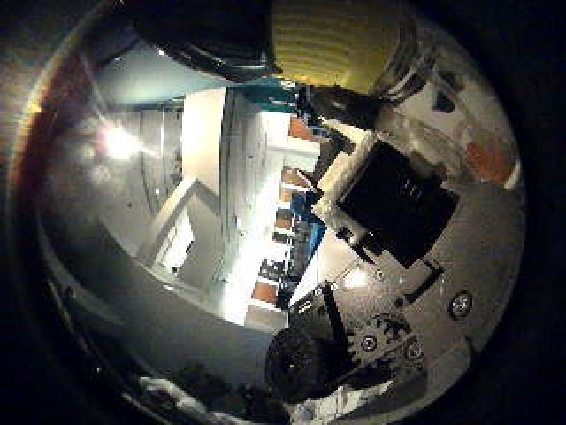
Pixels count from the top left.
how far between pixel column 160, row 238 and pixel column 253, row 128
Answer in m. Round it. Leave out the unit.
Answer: 4.53
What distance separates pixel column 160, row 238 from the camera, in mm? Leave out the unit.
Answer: 2536
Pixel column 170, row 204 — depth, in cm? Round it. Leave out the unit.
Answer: 299
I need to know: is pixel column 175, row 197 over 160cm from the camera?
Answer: yes
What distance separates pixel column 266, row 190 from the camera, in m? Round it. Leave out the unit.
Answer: 6.05
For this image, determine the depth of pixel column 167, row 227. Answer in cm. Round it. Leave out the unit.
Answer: 274
